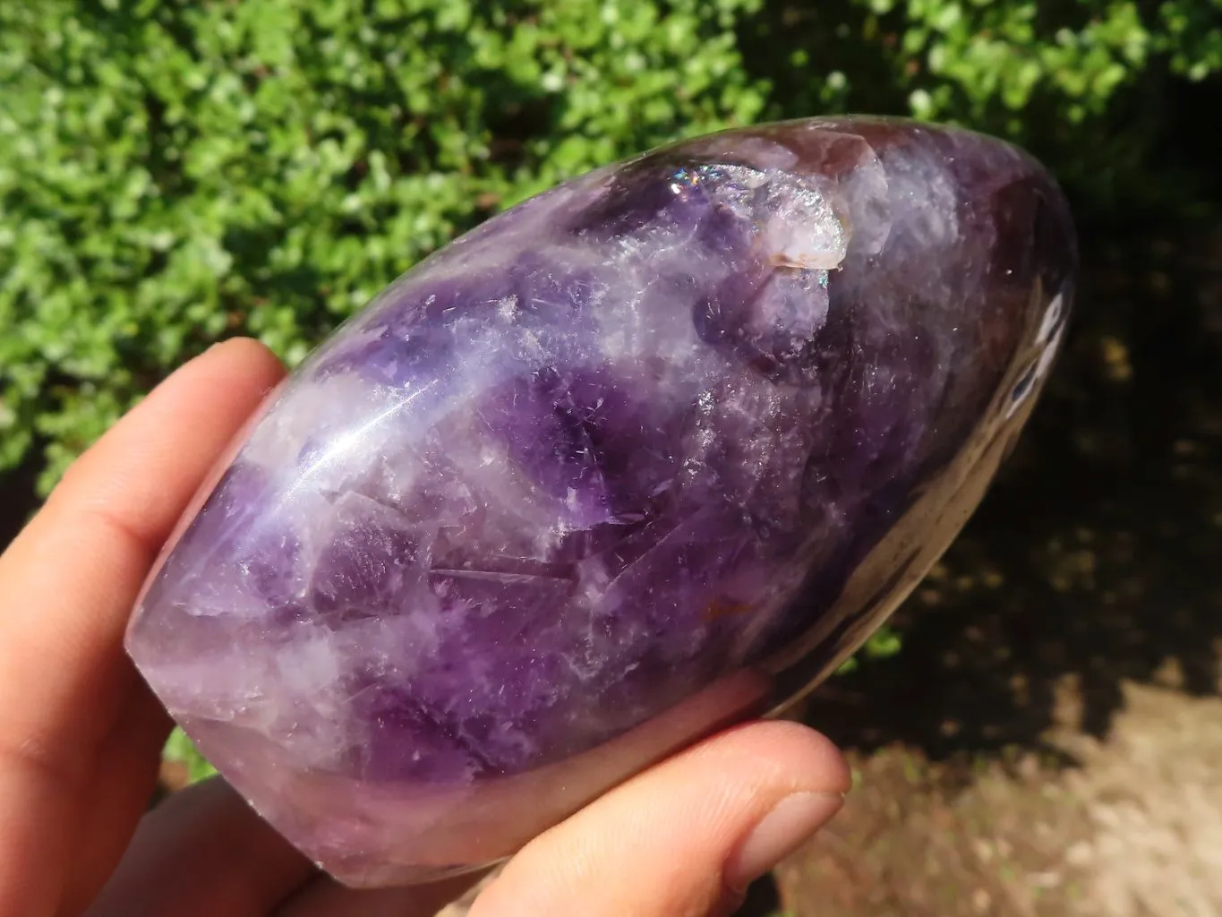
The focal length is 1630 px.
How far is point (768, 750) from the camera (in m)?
0.183
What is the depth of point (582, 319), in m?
0.175
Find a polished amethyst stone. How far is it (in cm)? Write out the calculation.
Pixel: (603, 484)
Edge pixels: (208, 756), (1051, 184)
Size in pixels = sqrt((1051 - 208)**2 + (756 - 184)**2) = 1019 px
Real size ~ 11.0 cm
Distance = focal length * real size / size in pixels = 1630 * 11.0 / 1019 = 17.6 cm
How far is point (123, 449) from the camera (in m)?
0.217
